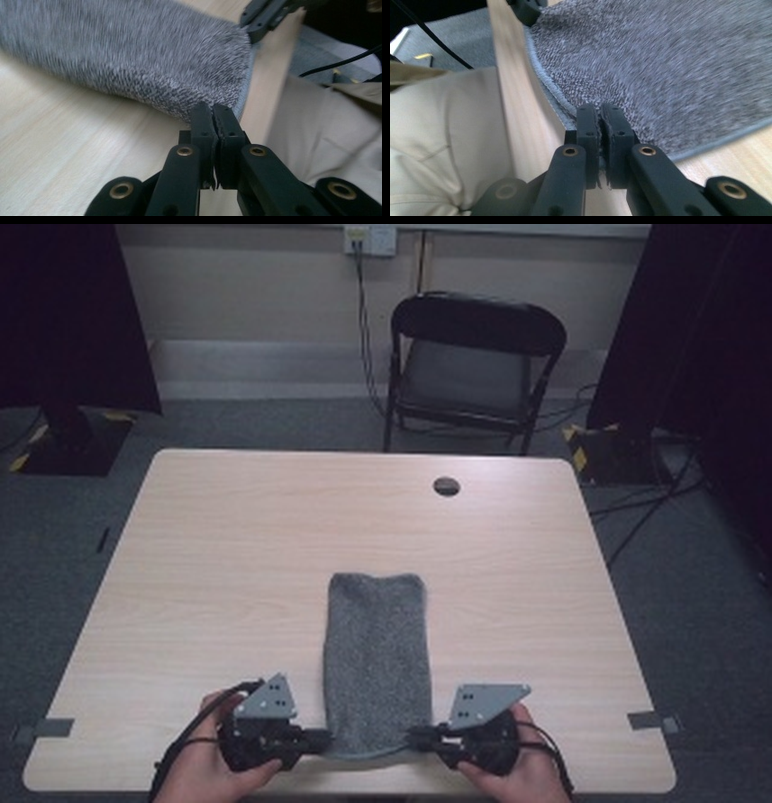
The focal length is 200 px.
Operator: Work out whether the spot at (209, 46) or the spot at (223, 119) is the more distant one.
Robot: The spot at (209, 46).
Operator: What's the depth of the grey towel at (136, 59) in this frame? I need it in centimetres.
Robot: 15.1cm.
Operator: Determine the distance from the grey towel at (136, 59) to the spot at (51, 41). I need it in centimetres.
Robot: 6.0cm.
Operator: Depth of the spot at (132, 41) from the viewer? I need it in centimetres.
Robot: 16.4cm.
